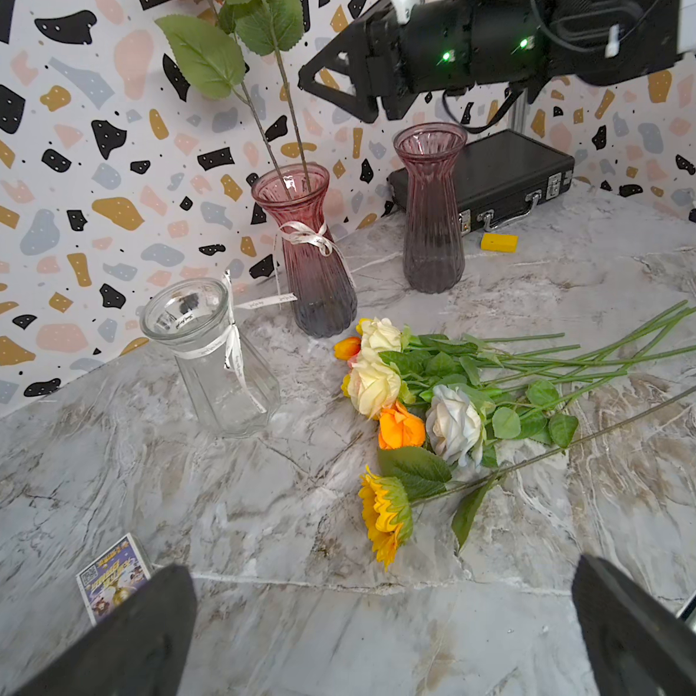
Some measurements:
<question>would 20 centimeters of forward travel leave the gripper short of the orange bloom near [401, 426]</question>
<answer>Yes</answer>
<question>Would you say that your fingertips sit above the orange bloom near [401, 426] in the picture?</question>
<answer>No</answer>
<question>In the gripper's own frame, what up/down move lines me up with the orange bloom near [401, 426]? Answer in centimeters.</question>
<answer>Down by 18.1 centimeters</answer>
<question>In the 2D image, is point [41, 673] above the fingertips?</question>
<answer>No</answer>
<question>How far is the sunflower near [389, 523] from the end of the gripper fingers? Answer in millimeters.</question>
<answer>282 millimeters</answer>
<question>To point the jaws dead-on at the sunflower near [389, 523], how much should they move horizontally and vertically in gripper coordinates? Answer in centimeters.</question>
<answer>Right by 0.4 centimeters and down by 20.1 centimeters</answer>
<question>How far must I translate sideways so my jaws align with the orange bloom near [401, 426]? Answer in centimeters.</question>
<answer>Right by 1.9 centimeters</answer>
